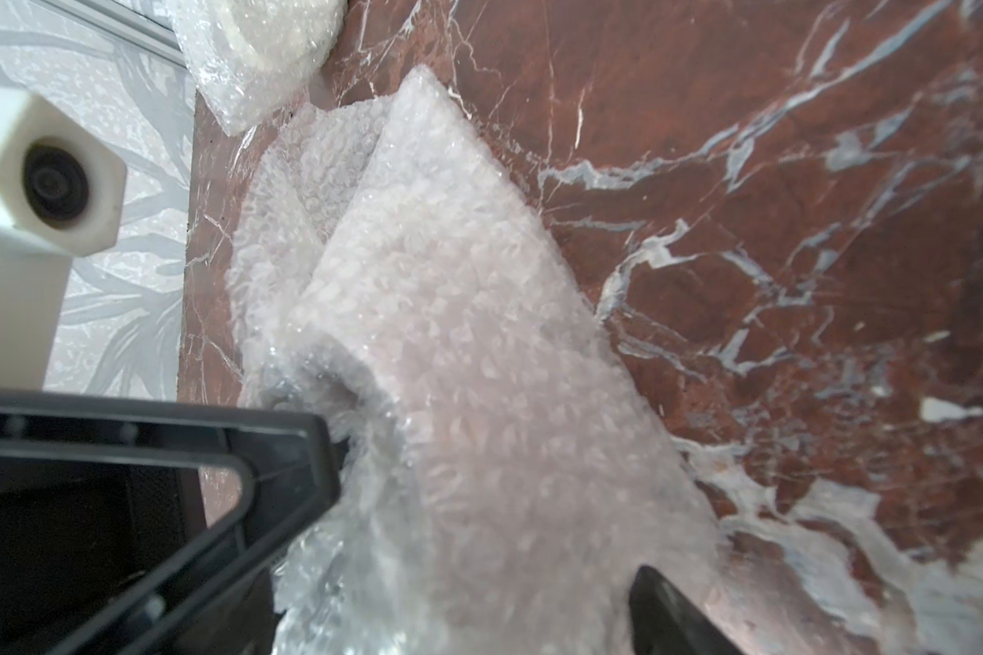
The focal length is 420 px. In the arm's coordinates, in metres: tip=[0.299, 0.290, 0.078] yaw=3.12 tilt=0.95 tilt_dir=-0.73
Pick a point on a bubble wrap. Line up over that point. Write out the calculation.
Bubble wrap: pixel (256, 25)
Going straight down, the gripper lands at: (597, 521)
Gap right in the image ≈ -0.182 m
Gap up in the image ≈ 0.250 m
Image right, in the arm's axes = (cos(yaw), sin(yaw)) = (cos(3.12), sin(3.12)) = (-1.000, 0.022)
Image up, in the arm's axes = (-sin(yaw), cos(yaw)) = (-0.022, -1.000)
Move = gap right · image right + gap up · image up = -0.182 · (-1.000, 0.022) + 0.250 · (-0.022, -1.000) = (0.176, -0.254) m
Target = tip + move = (0.299, 0.290) + (0.176, -0.254) = (0.475, 0.036) m
Length of the move = √(0.176² + (-0.254)²) = 0.309 m
Lined up before moving (within 0.02 m)? 0.309 ≥ 0.02, so no
